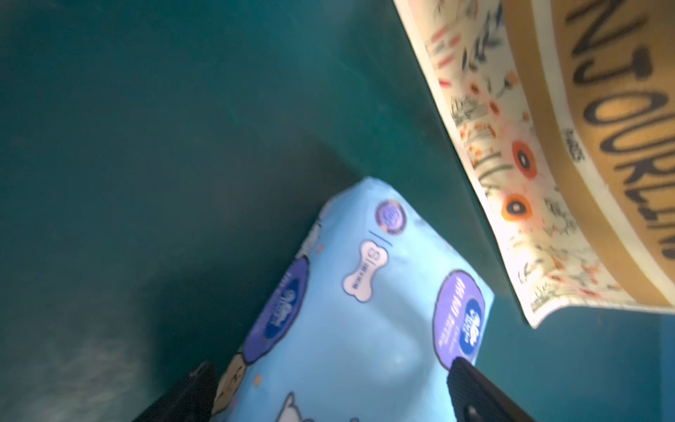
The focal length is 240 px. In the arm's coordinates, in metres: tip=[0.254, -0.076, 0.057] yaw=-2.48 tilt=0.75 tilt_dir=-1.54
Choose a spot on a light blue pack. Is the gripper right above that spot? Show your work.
Light blue pack: pixel (378, 305)
Going straight down, the gripper lands at: (335, 353)
Offset right in the picture ≈ 0.012 m
Offset up in the picture ≈ 0.019 m
Picture right, in the arm's axes = (cos(yaw), sin(yaw)) = (cos(-2.48), sin(-2.48)) = (-0.789, -0.614)
Picture up, in the arm's axes = (-sin(yaw), cos(yaw)) = (0.614, -0.789)
Move = offset right × picture right + offset up × picture up = 0.012 × (-0.789, -0.614) + 0.019 × (0.614, -0.789) = (0.002, -0.022) m
New position = tip + move = (0.254, -0.076) + (0.002, -0.022) = (0.256, -0.098) m
Length of the move = √(0.002² + (-0.022)²) = 0.022 m
Lined up (within 0.02 m)? 0.022 ≥ 0.02, so no
